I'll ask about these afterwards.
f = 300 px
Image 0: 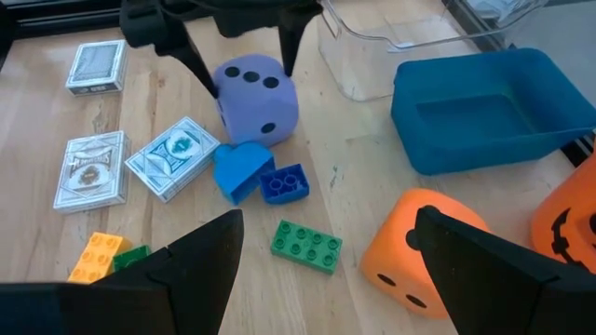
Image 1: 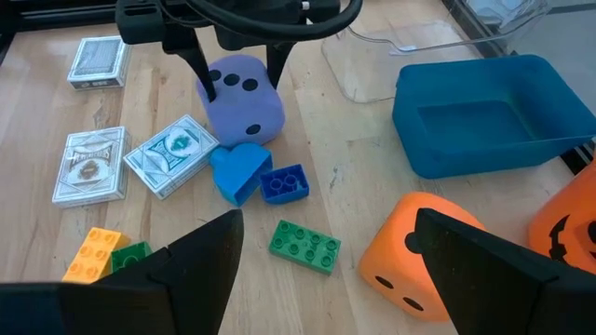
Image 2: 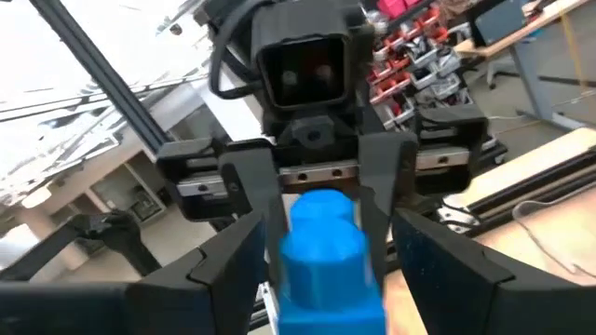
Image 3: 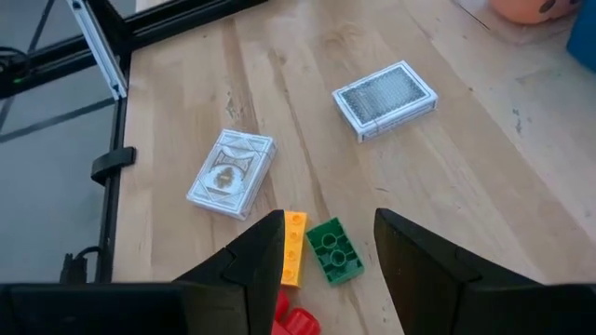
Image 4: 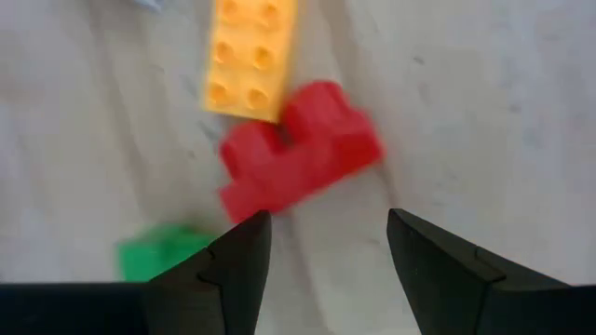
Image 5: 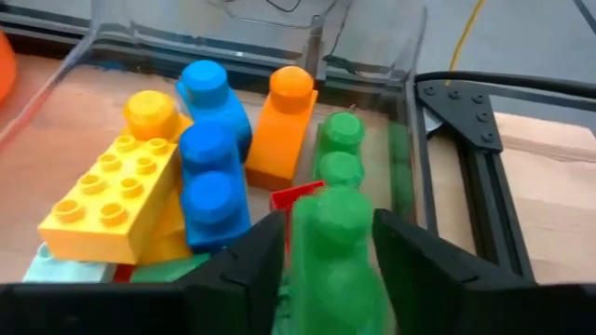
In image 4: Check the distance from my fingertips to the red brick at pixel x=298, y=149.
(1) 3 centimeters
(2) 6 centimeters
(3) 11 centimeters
1
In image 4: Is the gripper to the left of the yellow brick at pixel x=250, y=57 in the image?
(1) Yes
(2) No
2
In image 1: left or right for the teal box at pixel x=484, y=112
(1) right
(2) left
1
